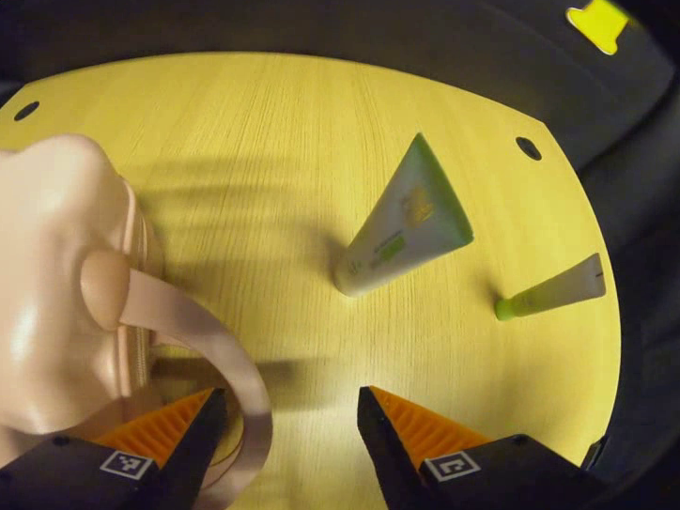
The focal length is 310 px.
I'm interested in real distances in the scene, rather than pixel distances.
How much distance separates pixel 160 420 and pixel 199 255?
148 mm

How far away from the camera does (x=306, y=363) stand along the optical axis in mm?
202

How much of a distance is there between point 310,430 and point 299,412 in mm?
19

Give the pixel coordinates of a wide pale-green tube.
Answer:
[403,220]

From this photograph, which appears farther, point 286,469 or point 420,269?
point 420,269

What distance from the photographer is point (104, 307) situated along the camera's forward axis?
9.2cm

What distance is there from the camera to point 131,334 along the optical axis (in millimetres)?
114

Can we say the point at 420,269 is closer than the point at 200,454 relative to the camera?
No

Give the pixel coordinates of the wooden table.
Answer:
(295, 131)

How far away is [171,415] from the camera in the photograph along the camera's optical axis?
95 mm

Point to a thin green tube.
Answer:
(548, 290)

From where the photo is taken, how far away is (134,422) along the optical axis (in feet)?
0.271

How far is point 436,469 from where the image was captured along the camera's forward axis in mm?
67

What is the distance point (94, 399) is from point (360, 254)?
0.168 m

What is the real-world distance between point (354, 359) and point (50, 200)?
0.217 meters

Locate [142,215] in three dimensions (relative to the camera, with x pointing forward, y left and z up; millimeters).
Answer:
(150, 117, 28)

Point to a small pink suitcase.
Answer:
(4, 290)

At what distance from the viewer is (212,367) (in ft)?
0.605

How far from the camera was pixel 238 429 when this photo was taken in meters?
0.171

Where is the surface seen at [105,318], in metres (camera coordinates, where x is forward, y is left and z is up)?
(0.094, 0.095, -0.031)

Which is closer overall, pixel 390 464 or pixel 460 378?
pixel 390 464
